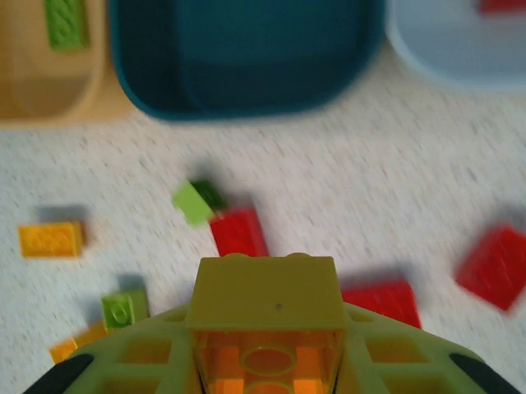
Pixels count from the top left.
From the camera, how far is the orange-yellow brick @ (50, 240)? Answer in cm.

29.0 cm

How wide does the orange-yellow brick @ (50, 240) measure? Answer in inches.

1.2 in

